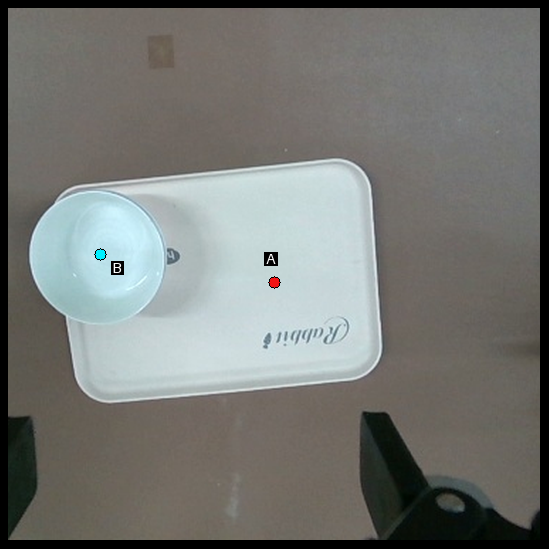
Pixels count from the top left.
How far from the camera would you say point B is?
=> Depth: 52.1 cm.
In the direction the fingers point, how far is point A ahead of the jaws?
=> 37.3 cm along the approach axis.
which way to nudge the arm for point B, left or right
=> Left, judging by the image.
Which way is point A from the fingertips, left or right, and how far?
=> Approximately 4.8 cm to the right.
